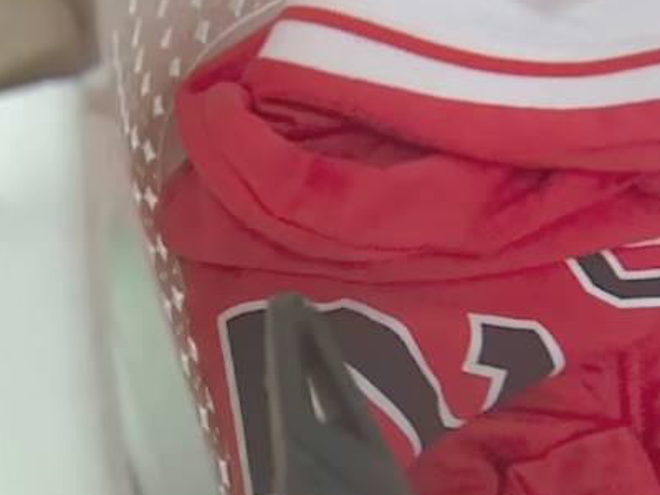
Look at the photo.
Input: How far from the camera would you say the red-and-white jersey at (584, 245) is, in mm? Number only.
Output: 238
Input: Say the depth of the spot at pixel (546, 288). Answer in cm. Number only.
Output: 23.4
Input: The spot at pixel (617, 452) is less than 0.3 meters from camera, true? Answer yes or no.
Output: Yes
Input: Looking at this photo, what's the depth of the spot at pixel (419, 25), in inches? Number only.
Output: 8.7
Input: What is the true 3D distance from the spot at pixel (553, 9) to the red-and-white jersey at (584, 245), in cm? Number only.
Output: 6.5
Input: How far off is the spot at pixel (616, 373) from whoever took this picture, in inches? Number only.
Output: 9.1
